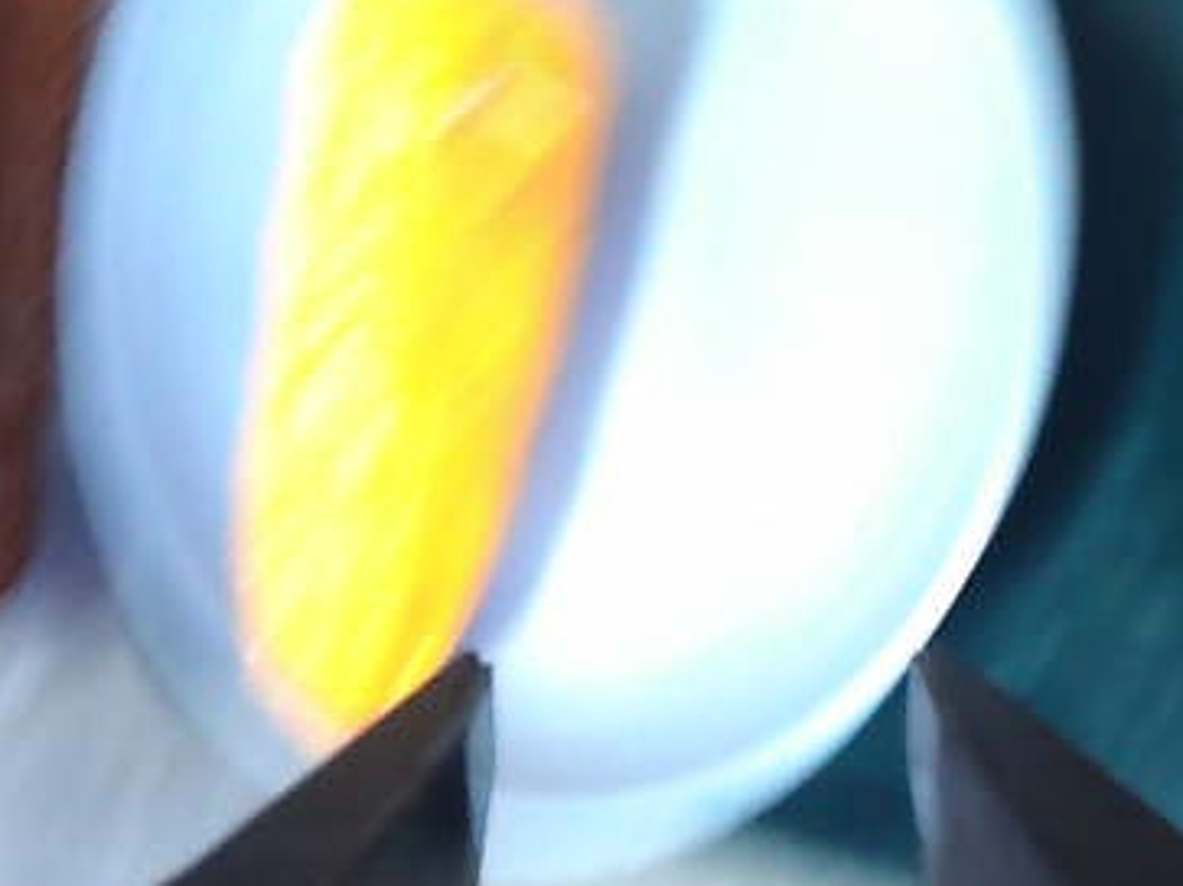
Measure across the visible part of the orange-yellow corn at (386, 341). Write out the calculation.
Physical size ≈ 4.7 cm
Opposite edges: (263, 322), (553, 368)
Size in the image = √((553 - 263)² + (368 - 322)²) = 294 px
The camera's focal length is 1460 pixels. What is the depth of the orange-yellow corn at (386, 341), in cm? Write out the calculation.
Depth = focal length × physical size / size in the image = 1460 × 4.7 / 294 = 23.3 cm
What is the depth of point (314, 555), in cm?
23.6
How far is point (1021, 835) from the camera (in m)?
0.090
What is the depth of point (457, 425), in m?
0.231
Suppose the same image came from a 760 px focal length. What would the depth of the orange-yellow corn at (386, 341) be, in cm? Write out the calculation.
Depth = focal length × physical size / size in the image = 760 × 4.7 / 294 = 12.1 cm
